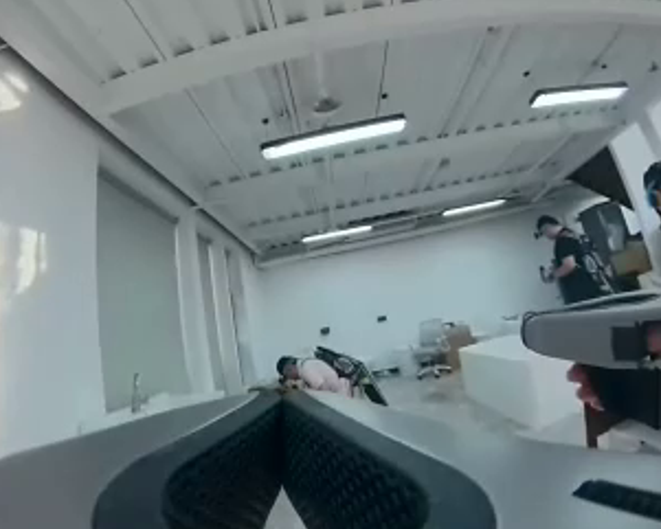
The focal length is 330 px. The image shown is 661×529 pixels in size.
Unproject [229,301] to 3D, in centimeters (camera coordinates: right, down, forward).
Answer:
(-137.4, 52.9, 440.5)

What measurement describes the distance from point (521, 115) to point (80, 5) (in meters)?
4.15

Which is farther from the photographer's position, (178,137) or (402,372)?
(402,372)

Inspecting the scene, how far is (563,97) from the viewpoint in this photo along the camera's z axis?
2492 mm

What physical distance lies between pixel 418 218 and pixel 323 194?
5.803 ft

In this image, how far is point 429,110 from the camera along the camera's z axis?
117.42 inches

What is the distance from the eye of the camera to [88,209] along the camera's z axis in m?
1.73

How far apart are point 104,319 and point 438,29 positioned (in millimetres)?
2856

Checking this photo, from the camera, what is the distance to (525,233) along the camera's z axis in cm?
553.5

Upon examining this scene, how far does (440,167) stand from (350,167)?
1.48m

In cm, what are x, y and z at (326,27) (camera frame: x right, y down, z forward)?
(1.5, -137.0, 166.2)

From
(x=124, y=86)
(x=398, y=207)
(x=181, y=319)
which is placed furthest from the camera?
(x=398, y=207)

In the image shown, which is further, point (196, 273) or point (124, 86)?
point (196, 273)

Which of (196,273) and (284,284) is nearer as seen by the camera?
(196,273)

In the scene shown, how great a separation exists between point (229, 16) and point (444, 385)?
4874mm

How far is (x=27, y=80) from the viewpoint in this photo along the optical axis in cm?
119.5

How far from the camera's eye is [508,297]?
5.47 metres

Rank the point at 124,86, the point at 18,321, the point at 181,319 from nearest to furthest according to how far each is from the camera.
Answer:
1. the point at 18,321
2. the point at 124,86
3. the point at 181,319

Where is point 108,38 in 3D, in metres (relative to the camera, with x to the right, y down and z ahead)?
(-1.215, -1.282, 1.360)

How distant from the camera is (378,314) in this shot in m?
5.30

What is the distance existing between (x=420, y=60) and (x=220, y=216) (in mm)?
2879

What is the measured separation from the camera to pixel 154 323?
2.62m

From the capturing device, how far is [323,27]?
5.455ft
